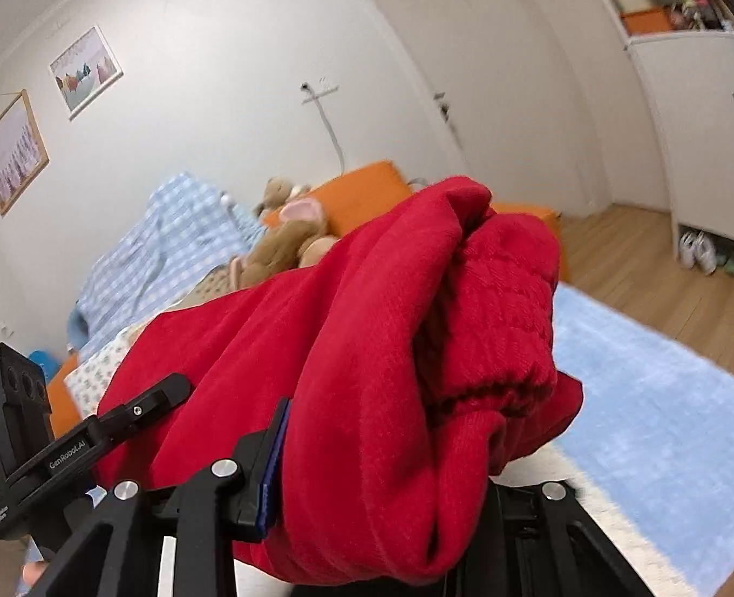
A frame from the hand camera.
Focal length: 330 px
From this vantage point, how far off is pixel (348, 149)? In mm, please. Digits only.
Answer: 1310
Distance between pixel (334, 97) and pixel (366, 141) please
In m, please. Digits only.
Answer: 0.245
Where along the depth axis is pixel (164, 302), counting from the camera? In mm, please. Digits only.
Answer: 970
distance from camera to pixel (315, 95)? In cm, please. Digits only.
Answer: 120.8
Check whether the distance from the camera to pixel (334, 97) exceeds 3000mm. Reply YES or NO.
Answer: NO
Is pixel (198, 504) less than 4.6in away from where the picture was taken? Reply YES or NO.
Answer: YES
